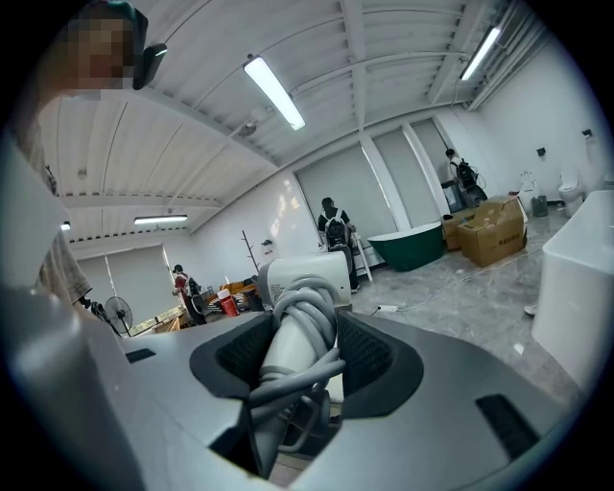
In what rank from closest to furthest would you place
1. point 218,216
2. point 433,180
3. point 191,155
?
1. point 191,155
2. point 433,180
3. point 218,216

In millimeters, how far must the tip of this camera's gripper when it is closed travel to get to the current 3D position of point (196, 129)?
2414

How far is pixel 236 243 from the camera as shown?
3712 mm

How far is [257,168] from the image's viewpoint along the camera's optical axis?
2.939 m

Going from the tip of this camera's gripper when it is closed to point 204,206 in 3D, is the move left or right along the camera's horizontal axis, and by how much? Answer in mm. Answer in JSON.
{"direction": "left", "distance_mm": 2502}

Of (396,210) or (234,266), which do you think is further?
(234,266)

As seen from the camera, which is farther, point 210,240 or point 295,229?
point 210,240

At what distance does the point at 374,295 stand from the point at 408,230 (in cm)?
147.2

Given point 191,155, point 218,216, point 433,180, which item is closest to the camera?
point 191,155

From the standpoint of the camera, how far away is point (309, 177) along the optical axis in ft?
10.191

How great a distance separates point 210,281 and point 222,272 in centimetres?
73.3

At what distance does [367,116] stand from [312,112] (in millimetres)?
1223

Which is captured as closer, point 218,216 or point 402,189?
point 402,189

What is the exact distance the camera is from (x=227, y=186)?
312.4cm

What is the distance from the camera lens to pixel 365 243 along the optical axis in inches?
114.99

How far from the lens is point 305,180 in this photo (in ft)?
10.310

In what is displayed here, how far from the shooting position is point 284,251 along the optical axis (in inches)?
131.15

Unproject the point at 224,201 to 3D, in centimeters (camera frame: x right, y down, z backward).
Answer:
(-219.9, -109.1, -351.7)

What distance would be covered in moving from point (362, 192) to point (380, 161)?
742 millimetres

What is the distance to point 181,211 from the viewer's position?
3.094 m

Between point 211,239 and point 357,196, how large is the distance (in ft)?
13.764

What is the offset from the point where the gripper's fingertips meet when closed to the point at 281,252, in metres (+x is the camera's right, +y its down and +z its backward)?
(-0.570, 0.182, -3.248)

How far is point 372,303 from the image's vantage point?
167.6 cm

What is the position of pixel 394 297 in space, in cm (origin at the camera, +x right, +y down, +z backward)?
(110.1, 68.8, -158.7)

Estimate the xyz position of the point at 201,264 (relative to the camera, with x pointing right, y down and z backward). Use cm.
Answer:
(-349.3, 72.3, -424.2)

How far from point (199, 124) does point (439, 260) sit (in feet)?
12.378

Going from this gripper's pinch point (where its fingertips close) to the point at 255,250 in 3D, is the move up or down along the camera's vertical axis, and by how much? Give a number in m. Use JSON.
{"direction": "down", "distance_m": 0.152}
